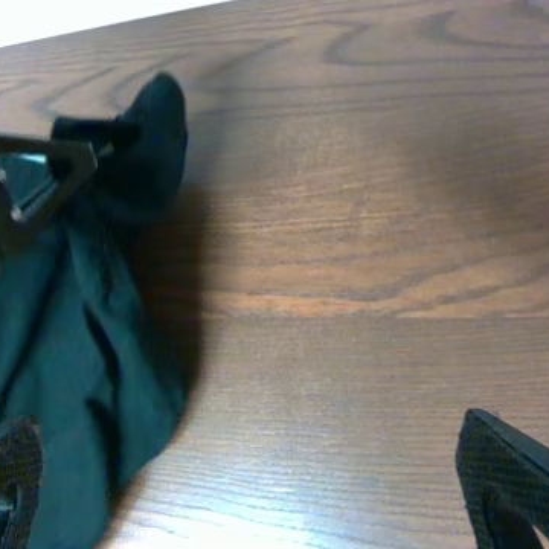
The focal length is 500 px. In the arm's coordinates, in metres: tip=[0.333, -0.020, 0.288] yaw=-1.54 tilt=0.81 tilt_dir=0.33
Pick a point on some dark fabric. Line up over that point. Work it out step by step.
Dark fabric: pixel (38, 345)
Spot straight below the gripper: (363, 448)
Error right in the image ≈ -0.262 m
Error up in the image ≈ 0.080 m
Image right, in the arm's axes = (cos(yaw), sin(yaw)) = (cos(-1.54), sin(-1.54)) = (0.031, -1.000)
Image up, in the arm's axes = (-sin(yaw), cos(yaw)) = (1.000, 0.031)
Move = error right × image right + error up × image up = -0.262 × (0.031, -1.000) + 0.080 × (1.000, 0.031) = (0.072, 0.264) m
New position = tip + move = (0.333, -0.020) + (0.072, 0.264) = (0.405, 0.244) m
Length of the move = √(0.072² + 0.264²) = 0.274 m
Lined up before the move (within 0.02 m)? 0.274 ≥ 0.02, so no
